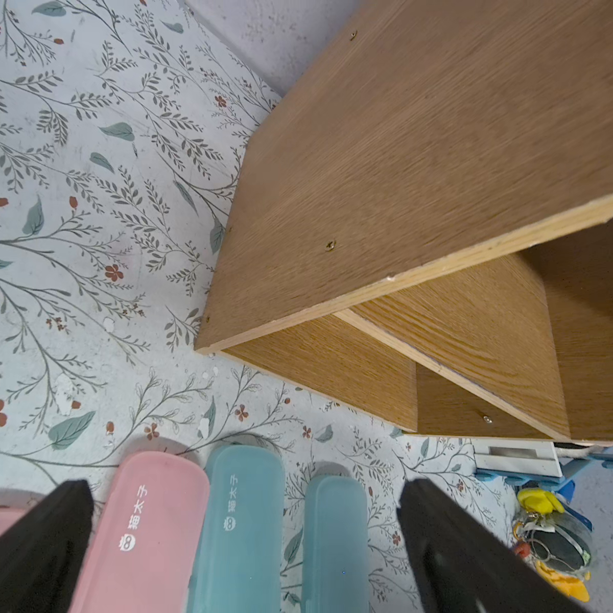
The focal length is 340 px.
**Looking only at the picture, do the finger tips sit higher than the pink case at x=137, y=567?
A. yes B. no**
A

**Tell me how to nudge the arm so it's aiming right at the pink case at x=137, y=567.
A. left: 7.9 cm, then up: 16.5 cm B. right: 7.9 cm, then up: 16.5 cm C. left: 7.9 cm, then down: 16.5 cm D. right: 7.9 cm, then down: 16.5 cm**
C

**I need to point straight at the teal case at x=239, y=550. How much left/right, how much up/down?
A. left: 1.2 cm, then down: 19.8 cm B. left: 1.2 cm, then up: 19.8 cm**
A

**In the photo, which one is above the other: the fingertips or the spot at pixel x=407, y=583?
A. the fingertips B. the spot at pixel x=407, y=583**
A

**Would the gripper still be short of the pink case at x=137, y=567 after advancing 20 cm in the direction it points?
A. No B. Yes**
A

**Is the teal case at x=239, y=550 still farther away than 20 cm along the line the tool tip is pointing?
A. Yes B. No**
B

